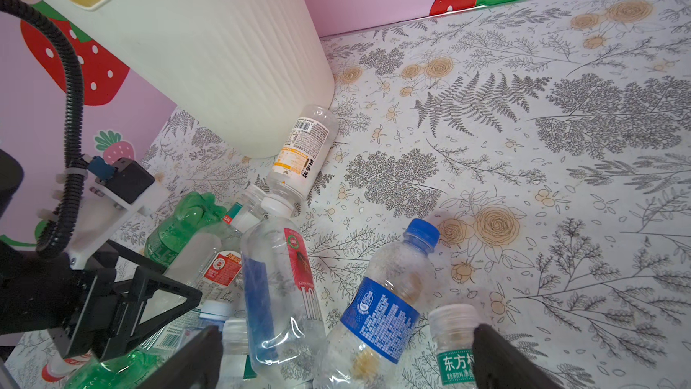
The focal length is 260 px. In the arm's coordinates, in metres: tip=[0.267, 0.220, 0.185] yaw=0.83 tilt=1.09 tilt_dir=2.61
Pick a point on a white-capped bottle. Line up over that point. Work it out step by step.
White-capped bottle: at (455, 320)
Spot straight below the gripper: (417, 360)
Offset right in the picture ~ 0.039 m
Offset up in the picture ~ 0.024 m
Picture right, in the arm's axes = (cos(yaw), sin(yaw)) = (cos(0.83), sin(0.83)) = (0.675, 0.738)
Picture up, in the arm's axes = (-sin(yaw), cos(yaw)) = (-0.738, 0.675)
Move = offset right * picture right + offset up * picture up = 0.039 * (0.675, 0.738) + 0.024 * (-0.738, 0.675) = (0.009, 0.045) m
Goal = tip + move = (0.267, 0.220) + (0.009, 0.045) = (0.276, 0.265) m
Length of the move = sqrt(0.009**2 + 0.045**2) = 0.046 m
Lined up to begin with (within 0.02 m)? 0.046 >= 0.02, so no
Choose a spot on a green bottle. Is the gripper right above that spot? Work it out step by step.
Green bottle: at (197, 212)
Spot straight below the gripper: (417, 360)
Offset right in the picture ~ -0.258 m
Offset up in the picture ~ 0.164 m
Picture right, in the arm's axes = (cos(yaw), sin(yaw)) = (cos(0.83), sin(0.83)) = (0.675, 0.738)
Picture up, in the arm's axes = (-sin(yaw), cos(yaw)) = (-0.738, 0.675)
Move = offset right * picture right + offset up * picture up = -0.258 * (0.675, 0.738) + 0.164 * (-0.738, 0.675) = (-0.295, -0.080) m
Goal = tip + move = (0.267, 0.220) + (-0.295, -0.080) = (-0.028, 0.140) m
Length of the move = sqrt((-0.295)**2 + (-0.080)**2) = 0.306 m
Lined up (within 0.02 m)? 0.306 >= 0.02, so no
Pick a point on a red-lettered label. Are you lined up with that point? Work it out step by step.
Red-lettered label: at (225, 268)
Spot straight below the gripper: (417, 360)
Offset right in the picture ~ -0.212 m
Offset up in the picture ~ 0.094 m
Picture right, in the arm's axes = (cos(yaw), sin(yaw)) = (cos(0.83), sin(0.83)) = (0.675, 0.738)
Picture up, in the arm's axes = (-sin(yaw), cos(yaw)) = (-0.738, 0.675)
Move = offset right * picture right + offset up * picture up = -0.212 * (0.675, 0.738) + 0.094 * (-0.738, 0.675) = (-0.212, -0.093) m
Goal = tip + move = (0.267, 0.220) + (-0.212, -0.093) = (0.055, 0.127) m
Length of the move = sqrt((-0.212)**2 + (-0.093)**2) = 0.232 m
Lined up (within 0.02 m)? 0.232 >= 0.02, so no
